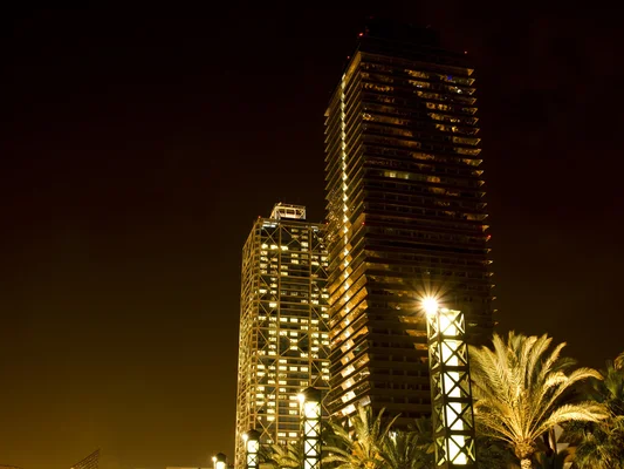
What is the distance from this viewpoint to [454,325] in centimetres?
2209

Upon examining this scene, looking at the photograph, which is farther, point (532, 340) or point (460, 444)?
point (532, 340)

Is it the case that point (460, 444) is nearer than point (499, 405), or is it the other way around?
point (460, 444)

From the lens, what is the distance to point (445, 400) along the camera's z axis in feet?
69.7

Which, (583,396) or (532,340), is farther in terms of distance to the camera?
(583,396)

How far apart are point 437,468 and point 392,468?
2810cm

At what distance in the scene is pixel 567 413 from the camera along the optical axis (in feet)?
112

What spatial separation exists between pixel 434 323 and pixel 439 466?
12.9 ft

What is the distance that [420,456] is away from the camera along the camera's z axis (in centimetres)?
4884

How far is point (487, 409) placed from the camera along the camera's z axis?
38.5 m

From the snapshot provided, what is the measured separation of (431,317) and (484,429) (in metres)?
18.6

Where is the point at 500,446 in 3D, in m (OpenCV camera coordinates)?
(12.21, 13.70, 50.01)

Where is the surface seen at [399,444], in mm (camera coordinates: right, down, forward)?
(5563, 13315, 48864)

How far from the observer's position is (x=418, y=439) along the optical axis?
52.0 metres

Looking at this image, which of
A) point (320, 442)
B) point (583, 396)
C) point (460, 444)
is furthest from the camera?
point (583, 396)

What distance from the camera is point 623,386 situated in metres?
39.3

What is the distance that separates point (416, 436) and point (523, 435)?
14942 millimetres

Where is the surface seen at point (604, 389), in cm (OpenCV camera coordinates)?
(1533, 813, 4043)

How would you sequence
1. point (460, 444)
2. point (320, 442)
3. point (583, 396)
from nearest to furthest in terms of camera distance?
point (460, 444)
point (320, 442)
point (583, 396)

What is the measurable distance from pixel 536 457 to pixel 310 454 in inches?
716

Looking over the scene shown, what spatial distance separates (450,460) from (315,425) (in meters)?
13.3

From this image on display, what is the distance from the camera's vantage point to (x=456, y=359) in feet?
71.7

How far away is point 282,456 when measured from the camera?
2664 inches
